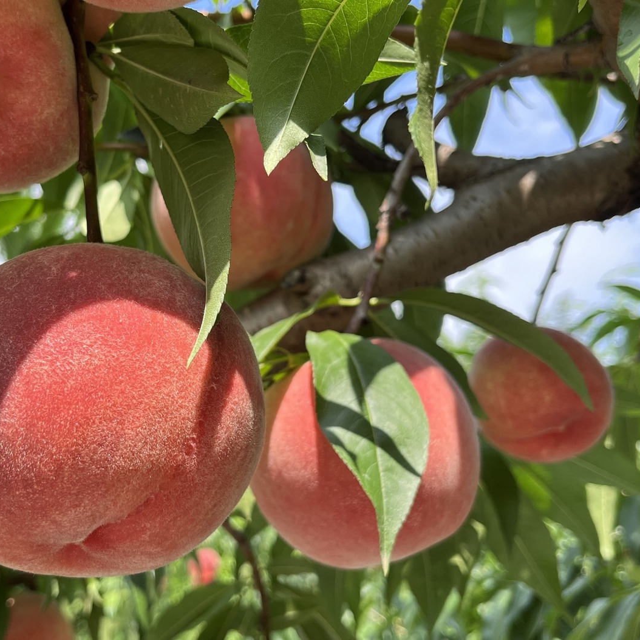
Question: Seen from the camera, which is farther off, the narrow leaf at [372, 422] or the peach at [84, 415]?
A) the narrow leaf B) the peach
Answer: A

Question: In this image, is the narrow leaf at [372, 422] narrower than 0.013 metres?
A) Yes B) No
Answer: B

